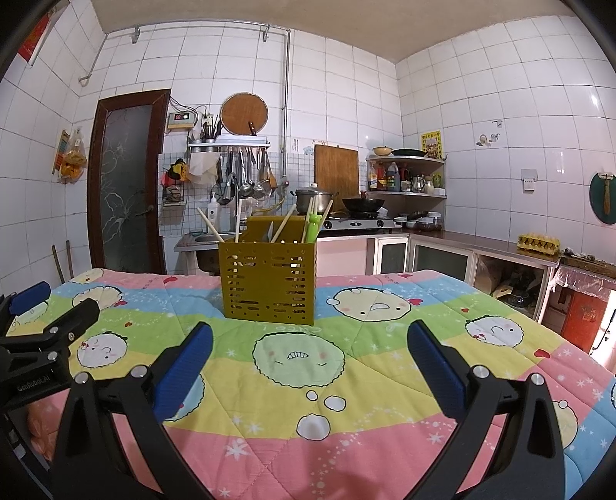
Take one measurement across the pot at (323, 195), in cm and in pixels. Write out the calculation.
Real size ≈ 24.5 cm
Edge pixels: (296, 205), (331, 193)
Size in the image = sqrt((331 - 296)^2 + (205 - 193)^2) = 37 px
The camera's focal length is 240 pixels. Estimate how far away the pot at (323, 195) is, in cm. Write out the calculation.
Distance from the camera = focal length * real size / size in the image = 240 * 24.5 / 37 = 158.9 cm
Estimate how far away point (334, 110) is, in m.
1.849
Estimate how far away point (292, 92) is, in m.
1.661
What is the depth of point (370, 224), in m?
1.571
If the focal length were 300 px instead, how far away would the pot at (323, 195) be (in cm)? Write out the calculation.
Distance from the camera = focal length * real size / size in the image = 300 * 24.5 / 37 = 198.6 cm
